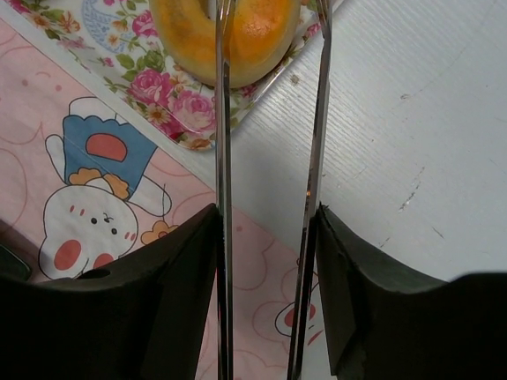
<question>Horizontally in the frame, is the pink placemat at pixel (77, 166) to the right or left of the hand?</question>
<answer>Left.</answer>
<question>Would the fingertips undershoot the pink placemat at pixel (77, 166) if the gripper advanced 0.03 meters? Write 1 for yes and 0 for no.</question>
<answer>1</answer>
